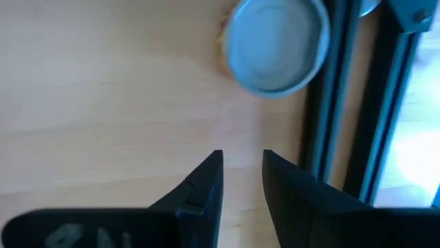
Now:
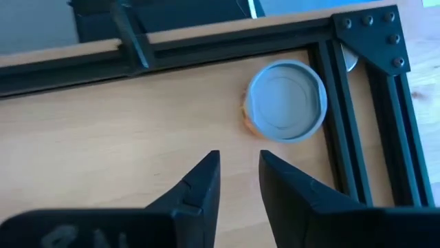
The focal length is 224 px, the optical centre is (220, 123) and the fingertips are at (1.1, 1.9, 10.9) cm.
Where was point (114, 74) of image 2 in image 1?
out of view
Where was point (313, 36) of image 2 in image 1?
out of view
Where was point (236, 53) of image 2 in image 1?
out of view
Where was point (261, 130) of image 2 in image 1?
[238, 76]
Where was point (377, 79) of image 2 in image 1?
[386, 33]
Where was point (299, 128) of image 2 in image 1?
[283, 79]
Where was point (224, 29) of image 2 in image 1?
out of view
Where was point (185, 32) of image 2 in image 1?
out of view
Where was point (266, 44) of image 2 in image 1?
out of view
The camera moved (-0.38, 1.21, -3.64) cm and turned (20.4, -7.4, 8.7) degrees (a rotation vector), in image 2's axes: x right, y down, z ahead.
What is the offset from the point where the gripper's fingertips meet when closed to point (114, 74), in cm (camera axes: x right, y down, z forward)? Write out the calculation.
Same point in image 1: out of view, so can't triangulate
Depth by eye ≈ 18.7 cm
Right of the camera = (x − centre x) × depth ÷ focal length = (114 − 220) × 18.7 ÷ 224 = -8.8 cm
Down from the camera = (y − centre y) × depth ÷ focal length = (74 − 123) × 18.7 ÷ 224 = -4.1 cm
Offset = (right, down, depth) − fingertips = (-8.8, -4.1, 18.7) − (1.1, 1.9, 10.9) = (-9.9, -6.0, 7.8) cm
Between the fingers? no
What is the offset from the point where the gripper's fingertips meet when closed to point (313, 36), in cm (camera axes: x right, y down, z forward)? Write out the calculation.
Same point in image 1: out of view, so can't triangulate
Depth by eye ≈ 19.2 cm
Right of the camera ≈ 8.1 cm
Down from the camera ≈ -7.6 cm
Offset = (right, down, depth) − fingertips = (8.1, -7.6, 19.2) − (1.1, 1.9, 10.9) = (7.0, -9.5, 8.3) cm
Between the fingers? no
